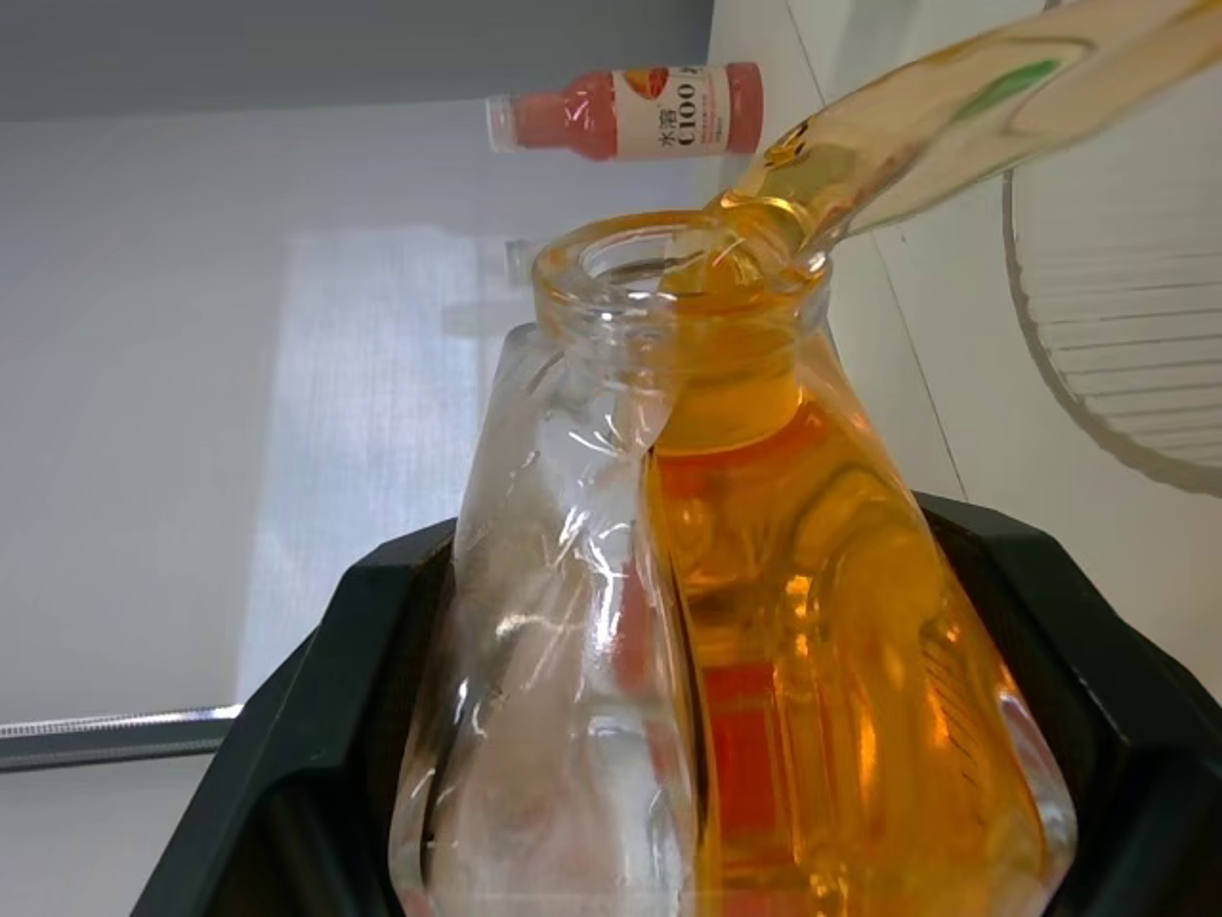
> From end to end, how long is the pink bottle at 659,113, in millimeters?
About 195 millimeters
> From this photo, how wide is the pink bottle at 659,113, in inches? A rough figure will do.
About 2 inches
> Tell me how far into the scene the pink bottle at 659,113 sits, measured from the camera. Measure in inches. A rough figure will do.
About 21 inches
